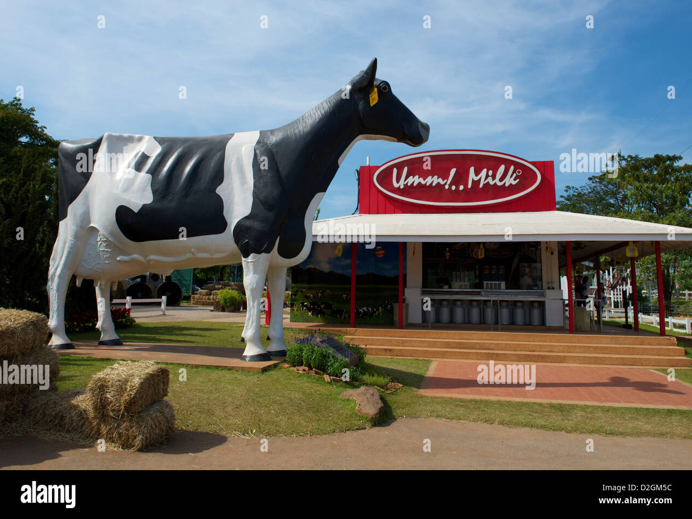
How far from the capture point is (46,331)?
4521mm

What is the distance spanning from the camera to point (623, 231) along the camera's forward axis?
10684mm

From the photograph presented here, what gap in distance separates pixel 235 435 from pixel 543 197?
44.2ft

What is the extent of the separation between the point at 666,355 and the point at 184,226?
1060cm

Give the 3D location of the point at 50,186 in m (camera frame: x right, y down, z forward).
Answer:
(-8.90, -2.20, 13.47)

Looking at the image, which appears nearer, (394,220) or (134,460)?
(134,460)

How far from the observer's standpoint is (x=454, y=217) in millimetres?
13998

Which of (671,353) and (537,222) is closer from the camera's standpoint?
(671,353)

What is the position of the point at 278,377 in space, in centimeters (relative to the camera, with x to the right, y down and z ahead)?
(-90, 156, 593)

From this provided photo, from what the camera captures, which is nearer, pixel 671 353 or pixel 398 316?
pixel 671 353

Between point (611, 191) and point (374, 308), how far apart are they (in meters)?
37.2

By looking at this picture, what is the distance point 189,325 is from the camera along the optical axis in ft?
43.7

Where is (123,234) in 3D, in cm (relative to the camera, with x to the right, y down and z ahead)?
(-331, -38, 664)

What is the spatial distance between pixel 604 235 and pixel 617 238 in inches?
12.1

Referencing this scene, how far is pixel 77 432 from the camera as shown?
13.4 feet

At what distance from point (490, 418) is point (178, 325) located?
10131 mm

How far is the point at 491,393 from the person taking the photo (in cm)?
687

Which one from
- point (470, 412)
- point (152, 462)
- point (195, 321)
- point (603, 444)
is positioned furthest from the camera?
point (195, 321)

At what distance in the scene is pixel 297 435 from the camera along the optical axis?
14.7 ft

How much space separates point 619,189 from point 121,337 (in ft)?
140

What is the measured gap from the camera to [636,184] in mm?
29364

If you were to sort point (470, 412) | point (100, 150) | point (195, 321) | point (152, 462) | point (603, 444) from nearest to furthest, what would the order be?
1. point (152, 462)
2. point (603, 444)
3. point (470, 412)
4. point (100, 150)
5. point (195, 321)

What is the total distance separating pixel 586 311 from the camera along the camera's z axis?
1218 centimetres
